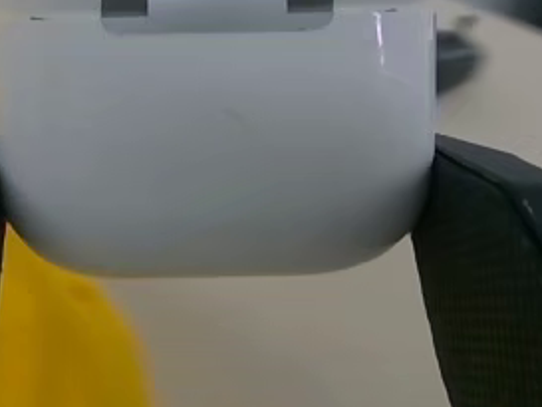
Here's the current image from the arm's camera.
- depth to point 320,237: 89 mm
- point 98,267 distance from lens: 89 mm
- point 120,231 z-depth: 87 mm
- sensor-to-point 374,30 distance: 86 mm
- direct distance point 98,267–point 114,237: 5 mm
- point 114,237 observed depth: 87 mm
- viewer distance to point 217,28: 83 mm
